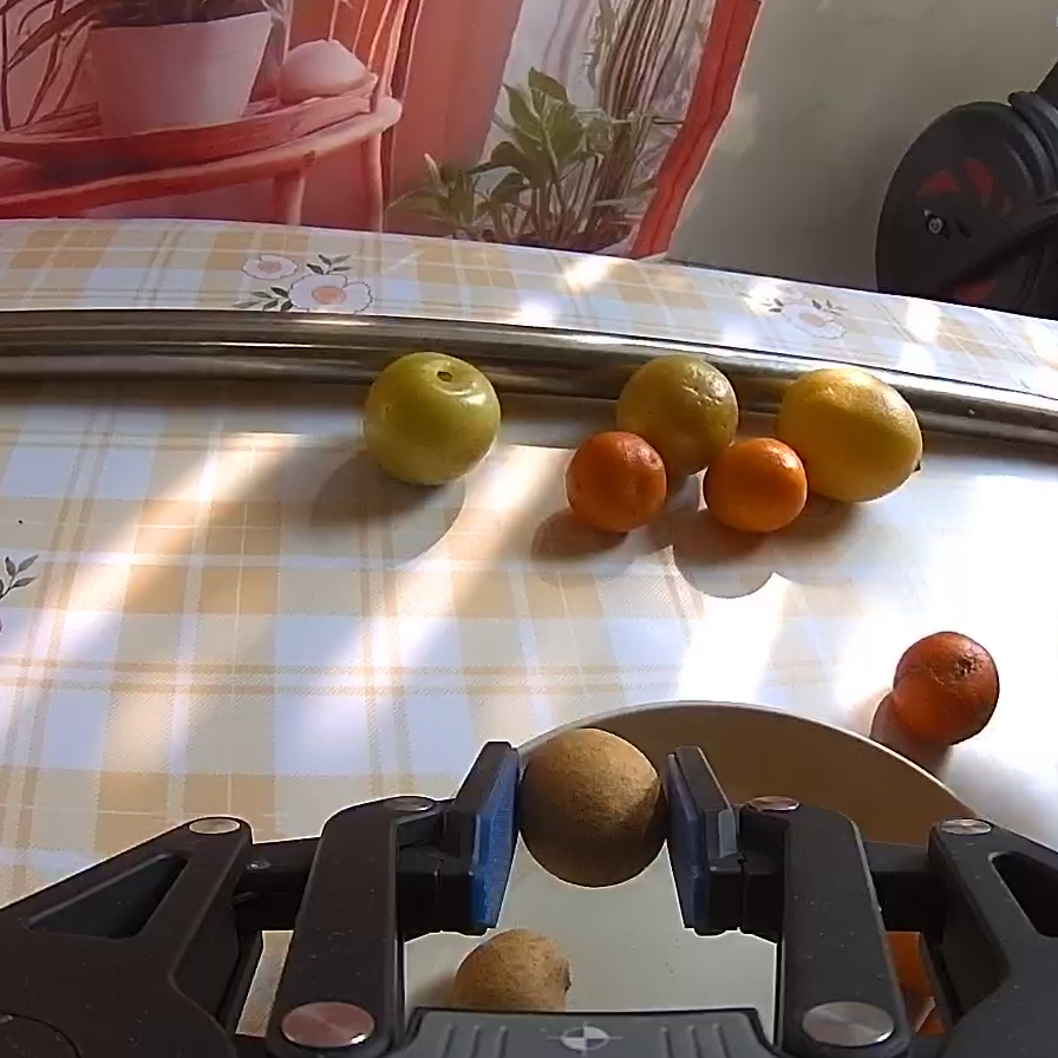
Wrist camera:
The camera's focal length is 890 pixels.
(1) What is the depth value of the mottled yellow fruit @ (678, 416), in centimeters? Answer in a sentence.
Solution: From where the picture was taken, the mottled yellow fruit @ (678, 416) is about 31.9 cm away.
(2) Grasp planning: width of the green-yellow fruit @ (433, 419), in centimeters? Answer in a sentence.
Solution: The width across the green-yellow fruit @ (433, 419) works out to 4.6 cm.
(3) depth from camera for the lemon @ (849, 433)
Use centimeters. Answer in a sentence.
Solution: From the viewpoint of this photo, the lemon @ (849, 433) is 33.2 cm away.
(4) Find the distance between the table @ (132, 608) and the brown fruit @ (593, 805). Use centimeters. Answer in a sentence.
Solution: The real-world distance between the table @ (132, 608) and the brown fruit @ (593, 805) is approximately 17.7 cm.
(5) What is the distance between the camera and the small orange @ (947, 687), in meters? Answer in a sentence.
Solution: The distance from the camera to the small orange @ (947, 687) is 0.268 m.
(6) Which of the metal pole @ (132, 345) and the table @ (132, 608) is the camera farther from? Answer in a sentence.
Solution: Between the metal pole @ (132, 345) and the table @ (132, 608), the object deeper in the scene is the metal pole.
